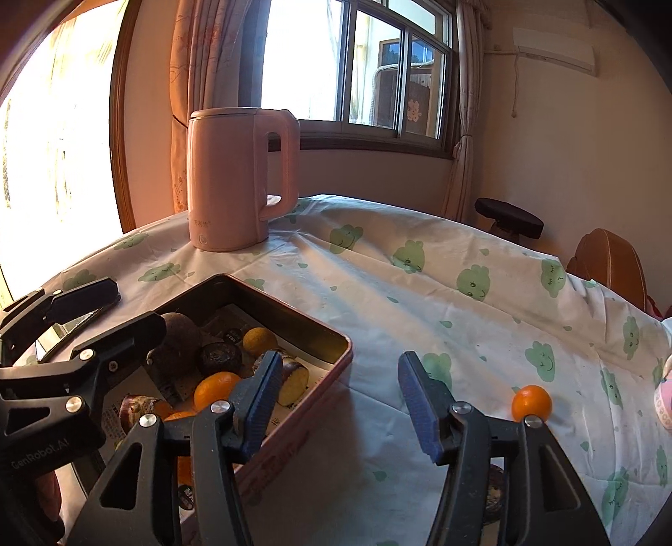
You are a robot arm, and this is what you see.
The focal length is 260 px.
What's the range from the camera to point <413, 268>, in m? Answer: The camera is 0.315 metres from point <413, 268>.
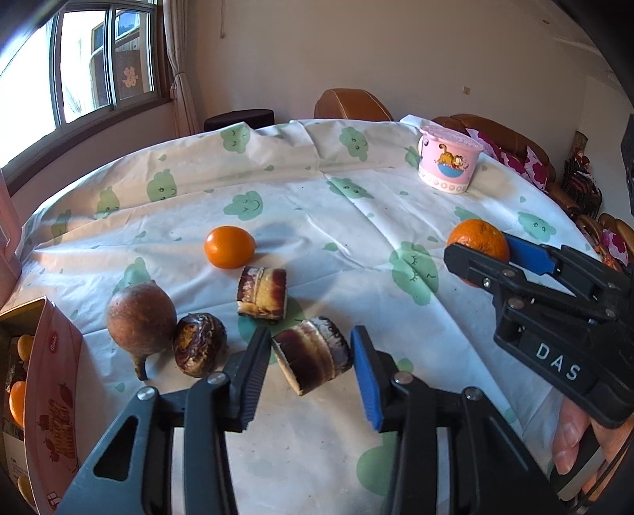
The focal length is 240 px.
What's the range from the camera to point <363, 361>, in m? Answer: The camera is 0.091 metres from point <363, 361>.
